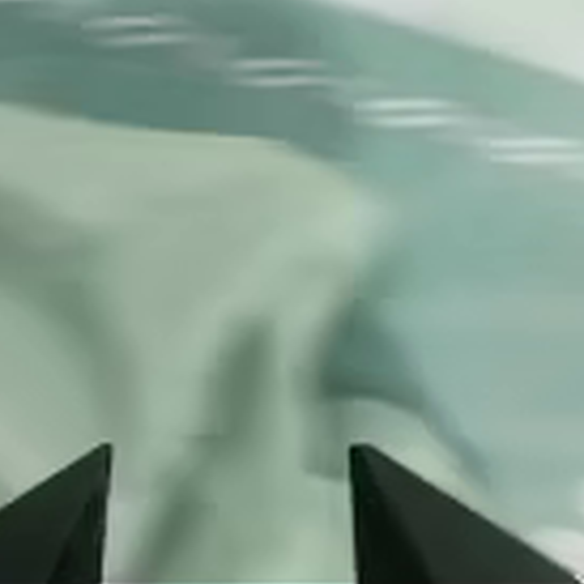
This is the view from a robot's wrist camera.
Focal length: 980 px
Q1. What depth does the camera see point column 19, row 66 at in mm? Leave out the unit.
A1. 236

Q2. Estimate depth: point column 236, row 70. Use mm. Leave out the unit.
A2. 240

Q3. Estimate how far from the lens point column 522, row 147 is. Use mm. Leave out the unit.
A3. 253

Q4. Would you say point column 390, row 228 lies more than 500 mm from where the camera is? True or false?
A4. false

